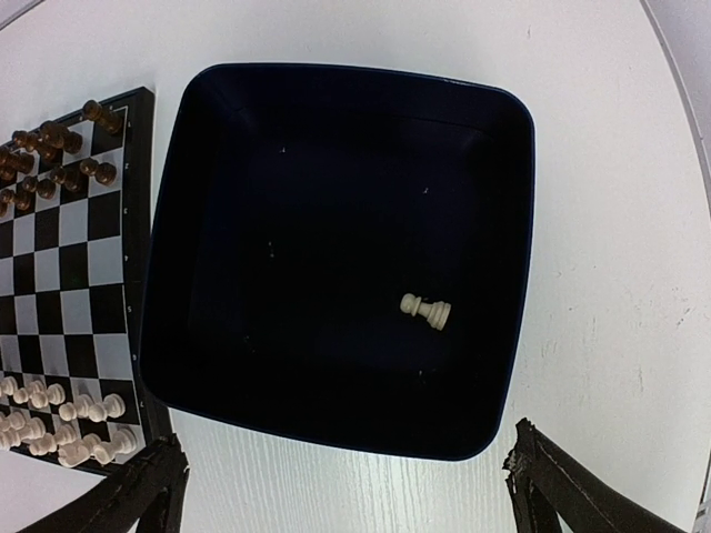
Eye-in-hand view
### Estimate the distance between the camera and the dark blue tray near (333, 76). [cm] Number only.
17.8

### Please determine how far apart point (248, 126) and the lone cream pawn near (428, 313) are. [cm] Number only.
16.3

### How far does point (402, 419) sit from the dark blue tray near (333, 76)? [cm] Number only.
18.8

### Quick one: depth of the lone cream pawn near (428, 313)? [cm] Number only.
20.7

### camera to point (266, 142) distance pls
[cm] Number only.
23.1

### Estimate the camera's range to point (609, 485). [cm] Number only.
20.0

